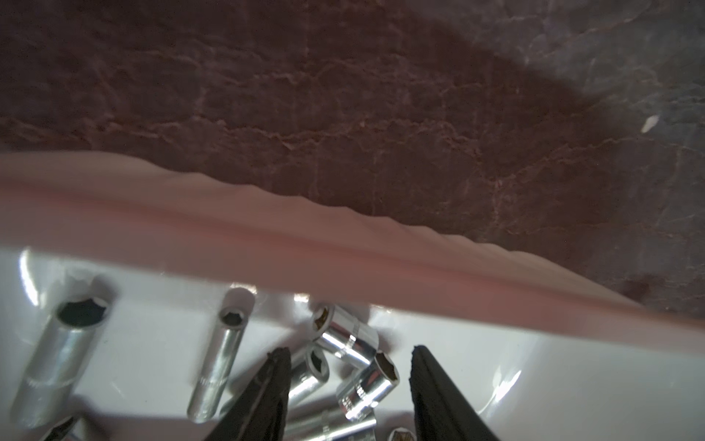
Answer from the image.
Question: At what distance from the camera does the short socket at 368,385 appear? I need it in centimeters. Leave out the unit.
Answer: 11.0

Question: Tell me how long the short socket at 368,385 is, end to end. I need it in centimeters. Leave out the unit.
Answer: 3.0

